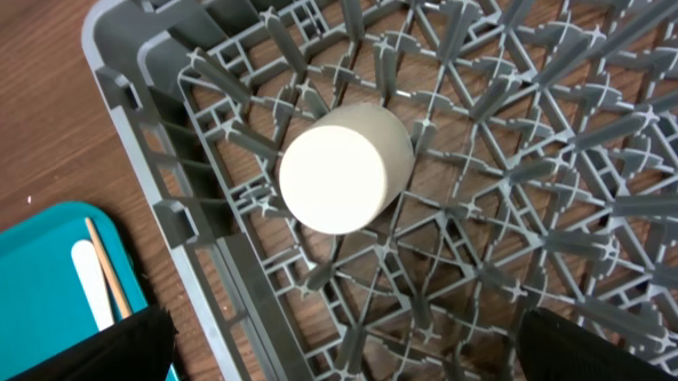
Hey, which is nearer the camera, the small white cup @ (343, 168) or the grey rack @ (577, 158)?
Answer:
Out of the small white cup @ (343, 168) and the grey rack @ (577, 158), closest to the camera is the small white cup.
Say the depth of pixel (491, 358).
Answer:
The z-distance from the camera to pixel (491, 358) is 274 mm.
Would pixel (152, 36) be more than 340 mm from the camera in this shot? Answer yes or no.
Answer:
No
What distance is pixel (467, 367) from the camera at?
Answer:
Pixel (467, 367) is at a depth of 276 mm.
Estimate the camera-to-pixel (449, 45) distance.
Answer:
From where the picture was taken, pixel (449, 45) is about 254 mm away.
